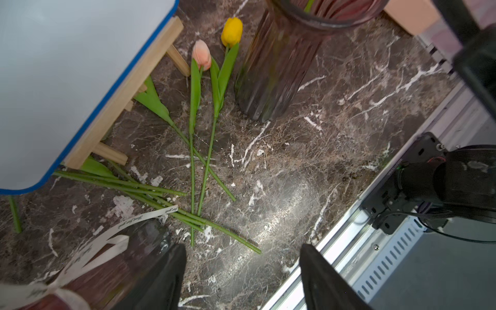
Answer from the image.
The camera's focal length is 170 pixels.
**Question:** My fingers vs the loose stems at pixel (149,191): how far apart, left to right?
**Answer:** Left 15.5 cm

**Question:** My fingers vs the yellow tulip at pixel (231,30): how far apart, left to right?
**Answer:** Left 1.7 cm

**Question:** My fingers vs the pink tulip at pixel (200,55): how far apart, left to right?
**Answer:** Left 6.9 cm

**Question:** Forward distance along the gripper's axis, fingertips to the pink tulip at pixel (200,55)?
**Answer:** ~26.7 cm

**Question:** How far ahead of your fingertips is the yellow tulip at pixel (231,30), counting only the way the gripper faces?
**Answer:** ~30.0 cm

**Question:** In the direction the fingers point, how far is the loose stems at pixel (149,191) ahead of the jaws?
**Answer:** ~17.2 cm

